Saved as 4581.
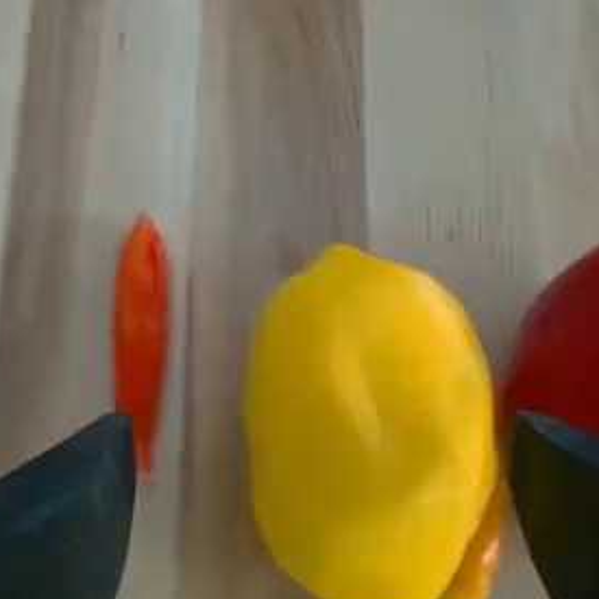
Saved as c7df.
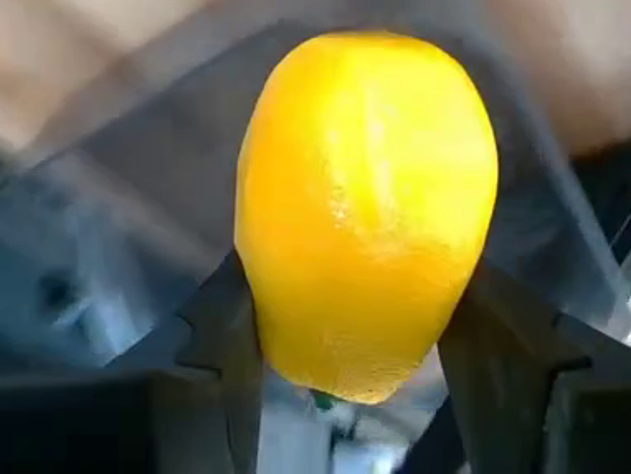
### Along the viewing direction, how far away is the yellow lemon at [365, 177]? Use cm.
7.5 cm

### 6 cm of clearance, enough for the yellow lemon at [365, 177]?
yes

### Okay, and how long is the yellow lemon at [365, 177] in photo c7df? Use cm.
6.0 cm

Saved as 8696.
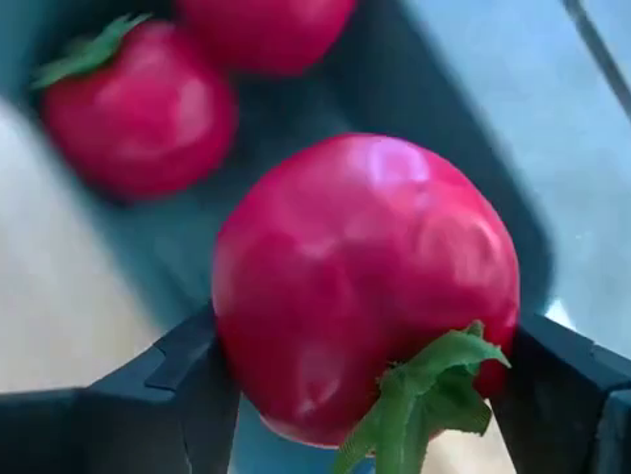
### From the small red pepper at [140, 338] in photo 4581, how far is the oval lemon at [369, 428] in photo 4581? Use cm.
6.0 cm

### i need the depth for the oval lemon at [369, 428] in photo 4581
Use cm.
11.9 cm

